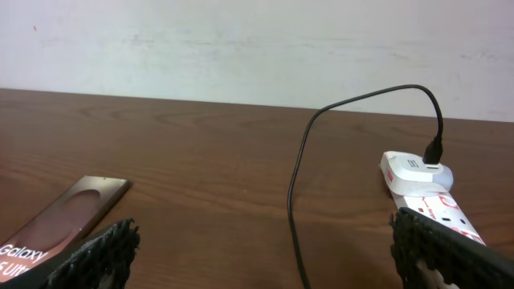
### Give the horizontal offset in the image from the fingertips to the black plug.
right: 21.4 cm

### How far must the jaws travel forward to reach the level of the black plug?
~20.8 cm

